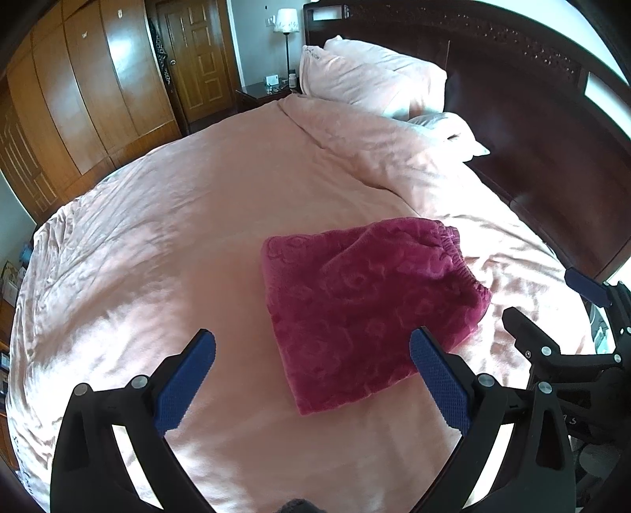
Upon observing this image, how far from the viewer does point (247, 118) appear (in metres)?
1.01

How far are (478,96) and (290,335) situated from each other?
830 millimetres

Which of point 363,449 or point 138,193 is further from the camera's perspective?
point 138,193

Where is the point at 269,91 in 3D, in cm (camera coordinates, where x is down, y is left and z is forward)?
(-109.1, 28.7, 126.8)

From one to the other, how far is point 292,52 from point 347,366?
1.59m

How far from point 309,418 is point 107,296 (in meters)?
0.55

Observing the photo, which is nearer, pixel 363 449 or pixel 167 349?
pixel 363 449

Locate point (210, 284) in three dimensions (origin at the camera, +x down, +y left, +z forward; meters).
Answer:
(0.042, 0.187, 0.413)

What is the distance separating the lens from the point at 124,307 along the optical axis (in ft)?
1.25

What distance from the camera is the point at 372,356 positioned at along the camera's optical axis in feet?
0.89

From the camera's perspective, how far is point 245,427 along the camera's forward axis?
0.930 ft

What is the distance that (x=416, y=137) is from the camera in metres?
0.49

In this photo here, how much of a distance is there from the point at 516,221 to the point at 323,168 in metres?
0.56

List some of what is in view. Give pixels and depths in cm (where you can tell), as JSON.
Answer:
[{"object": "dark wooden headboard", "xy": [532, 118]}, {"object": "pink duvet", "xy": [177, 237], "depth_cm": 54.9}, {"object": "lamp", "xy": [286, 24]}, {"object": "magenta plush pants", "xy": [366, 303], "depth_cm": 31.0}]

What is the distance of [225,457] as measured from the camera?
254 mm

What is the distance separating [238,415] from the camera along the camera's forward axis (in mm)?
295

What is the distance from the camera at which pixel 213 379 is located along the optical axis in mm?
323

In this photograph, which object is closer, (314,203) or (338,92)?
(314,203)
